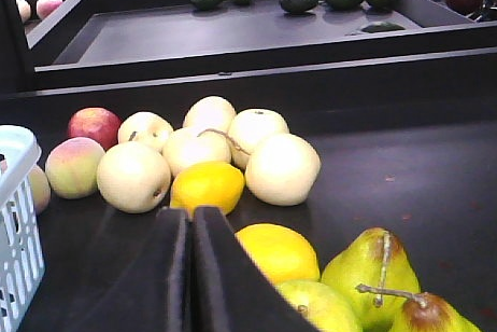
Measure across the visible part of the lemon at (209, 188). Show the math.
Physical span ≈ 8.0 cm
Endpoints: (171, 188), (243, 188)
Span in the image = 243 − 171 = 72 px
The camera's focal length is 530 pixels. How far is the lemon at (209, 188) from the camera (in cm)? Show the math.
Distance from the camera = focal length × physical span / span in the image = 530 × 8.0 / 72 = 58.9 cm
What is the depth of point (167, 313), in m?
0.076
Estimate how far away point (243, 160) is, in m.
0.639
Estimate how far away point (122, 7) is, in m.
1.581
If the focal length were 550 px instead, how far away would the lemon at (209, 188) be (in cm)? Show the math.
Distance from the camera = focal length × physical span / span in the image = 550 × 8.0 / 72 = 61.1 cm
